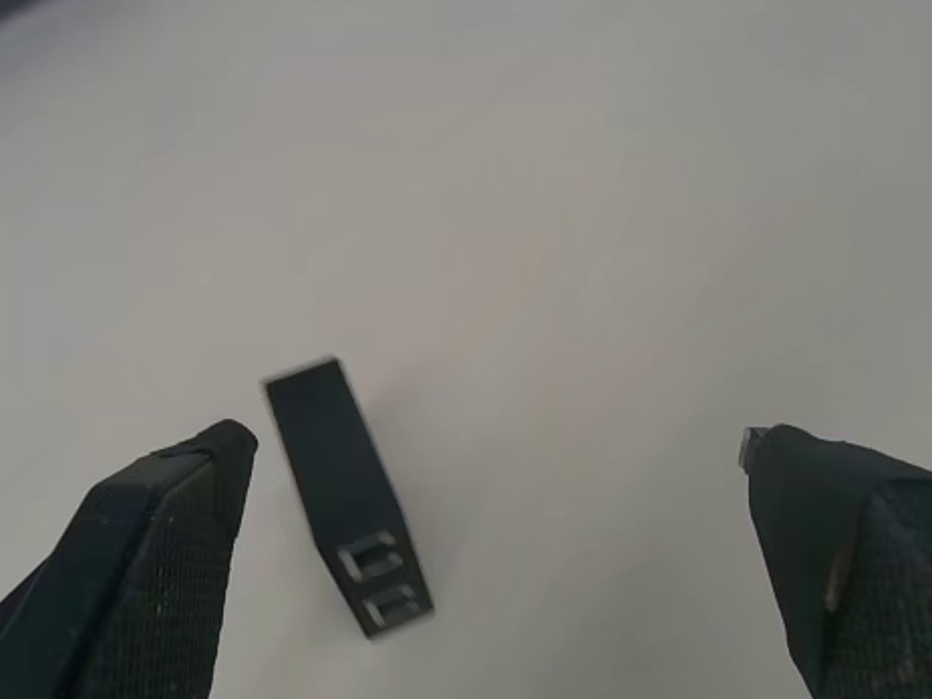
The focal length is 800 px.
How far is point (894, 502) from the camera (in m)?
0.070
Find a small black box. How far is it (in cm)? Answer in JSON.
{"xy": [347, 494], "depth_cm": 15.6}
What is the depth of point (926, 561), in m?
0.064
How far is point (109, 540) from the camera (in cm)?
6.9
